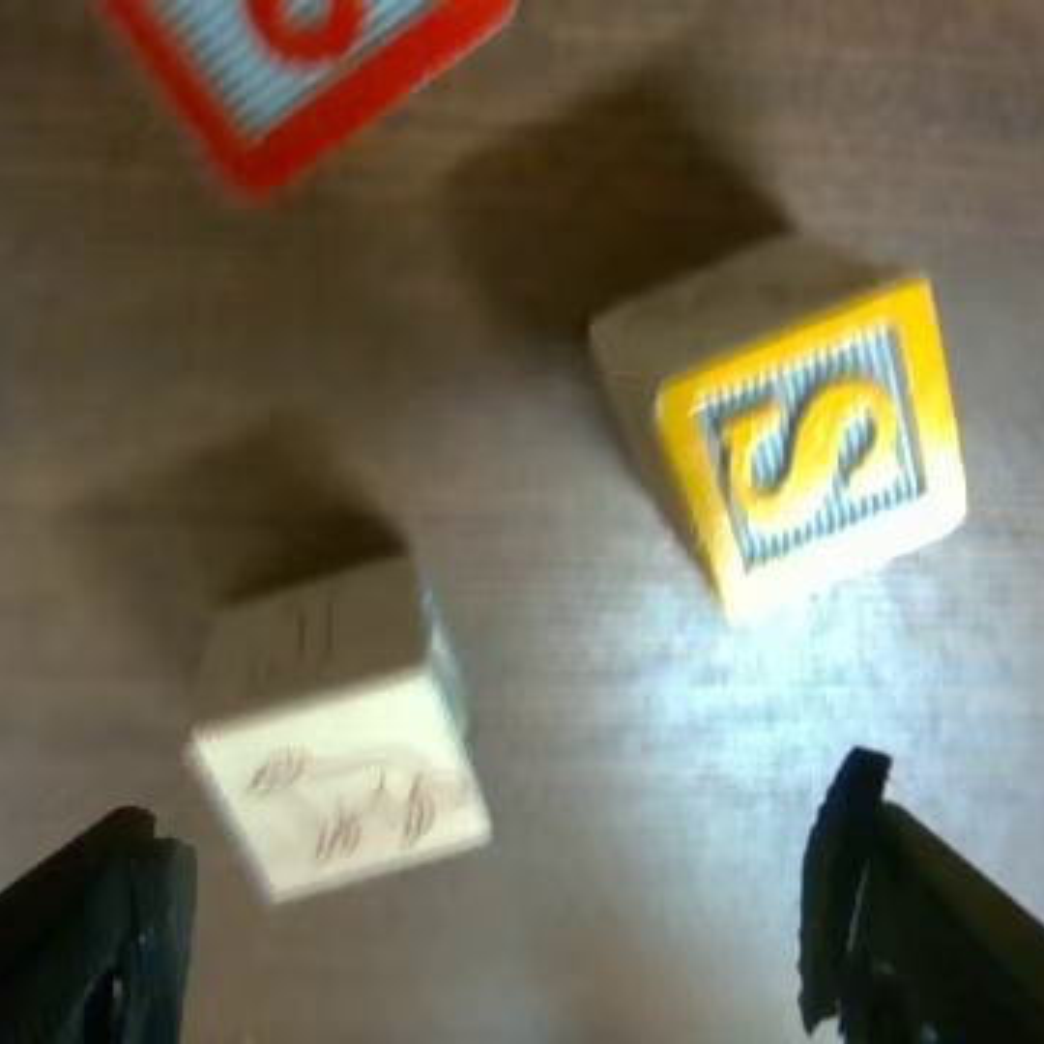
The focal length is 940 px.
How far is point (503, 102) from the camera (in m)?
0.112
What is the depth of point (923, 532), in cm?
10.7
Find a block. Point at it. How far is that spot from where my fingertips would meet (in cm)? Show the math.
Where the fingertips would meet: at (445, 865), depth ≈ 9.5 cm
Block: at (775, 361), depth ≈ 9.7 cm
Forward = object depth − fingertip depth = 9.7 − 9.5 = 0.2 cm
Right of the fingertips ≈ 3.4 cm
Down from the fingertips ≈ -5.1 cm
Total distance = √(forward² + right² + down²) = √(0.2² + 3.4² + (-5.1)²) = 6.1 cm
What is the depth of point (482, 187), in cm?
11.6
